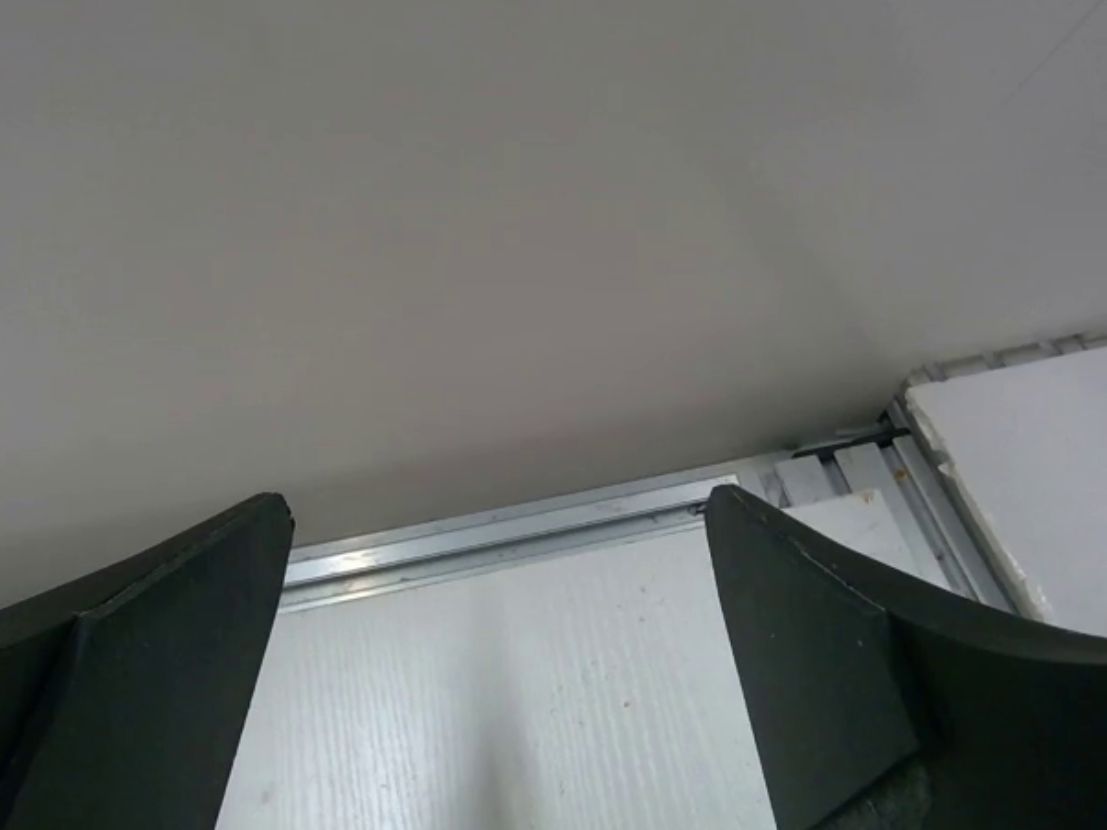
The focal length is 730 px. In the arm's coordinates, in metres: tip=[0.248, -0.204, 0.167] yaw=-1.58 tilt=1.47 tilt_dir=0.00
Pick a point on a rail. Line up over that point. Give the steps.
Rail: at (520, 531)
Going straight down, the gripper lands at: (539, 681)
Error right in the image ≈ -0.007 m
Error up in the image ≈ 0.061 m
Image right, in the arm's axes = (cos(yaw), sin(yaw)) = (cos(-1.58), sin(-1.58)) = (-0.009, -1.000)
Image up, in the arm's axes = (-sin(yaw), cos(yaw)) = (1.000, -0.009)
Move = error right × image right + error up × image up = -0.007 × (-0.009, -1.000) + 0.061 × (1.000, -0.009) = (0.061, 0.006) m
New position = tip + move = (0.248, -0.204) + (0.061, 0.006) = (0.309, -0.198) m
Distance to move = √(0.061² + 0.006²) = 0.061 m
Lined up before moving (within 0.02 m)? 0.061 ≥ 0.02, so no
